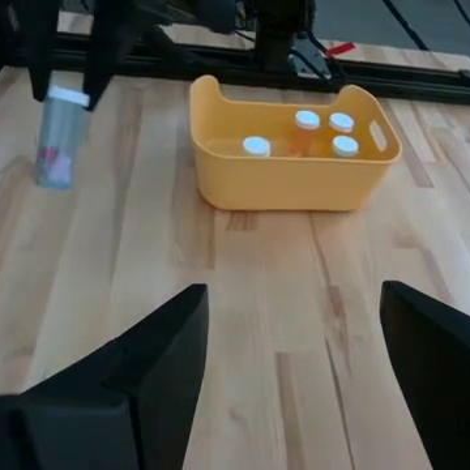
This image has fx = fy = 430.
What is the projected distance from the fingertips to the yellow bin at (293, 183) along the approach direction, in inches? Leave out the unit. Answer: 11.5
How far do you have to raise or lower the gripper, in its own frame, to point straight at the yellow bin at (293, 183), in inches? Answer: down by 1.6
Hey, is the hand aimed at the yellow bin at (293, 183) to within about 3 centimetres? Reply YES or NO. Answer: NO
